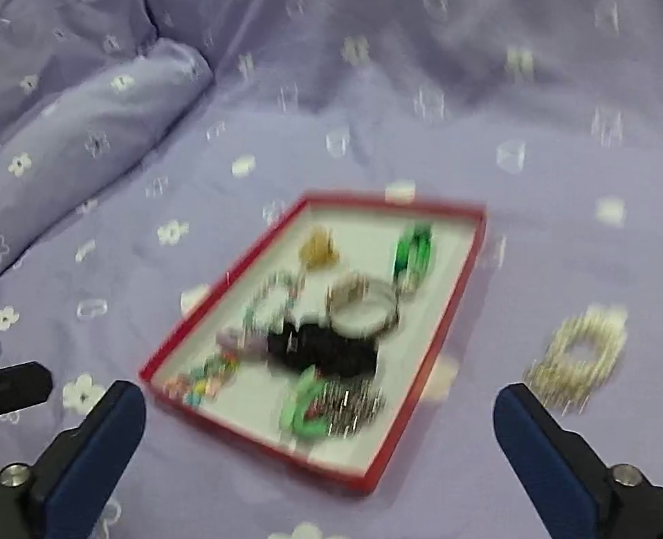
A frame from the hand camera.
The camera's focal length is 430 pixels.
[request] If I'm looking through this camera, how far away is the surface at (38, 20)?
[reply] 614 mm.
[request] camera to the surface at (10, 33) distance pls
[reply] 570 mm.
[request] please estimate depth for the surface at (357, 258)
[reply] 423 mm.
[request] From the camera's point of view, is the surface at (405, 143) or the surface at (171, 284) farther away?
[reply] The surface at (405, 143).
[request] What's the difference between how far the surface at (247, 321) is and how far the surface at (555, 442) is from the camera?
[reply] 303 mm.
